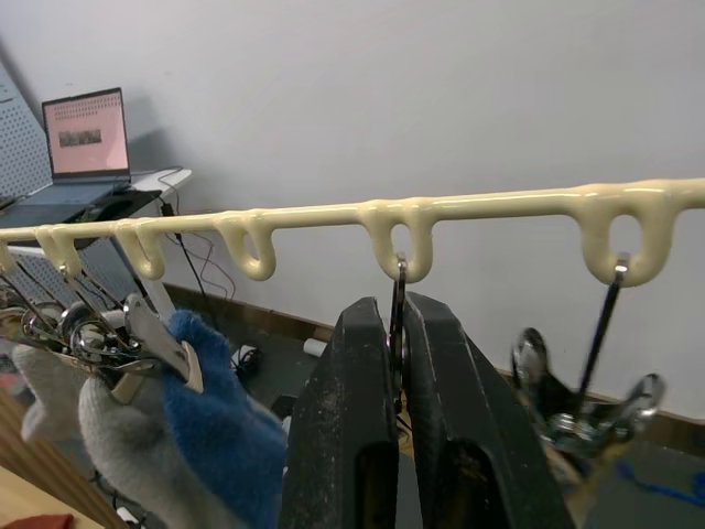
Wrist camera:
How far does the camera sit from the clip at pixel column 397, row 331? A rough figure will do.
=> 10 centimeters
So how far away from us is the point at column 19, row 324 in this picture? A rough figure will do.
=> 14 centimeters
From this vantage point, how far off is the point at column 216, row 339? A rough figure will do.
=> 17 centimeters
Please compare the point at column 378, row 205 and the point at column 54, row 168 and say which is nearer to the camera.
=> The point at column 378, row 205
what is distance of the point at column 435, row 331 to the camera
A rough figure will do.
=> 8 centimeters
What's the distance to the point at column 611, row 205 from the camera position? A rough figure will do.
=> 9 centimeters
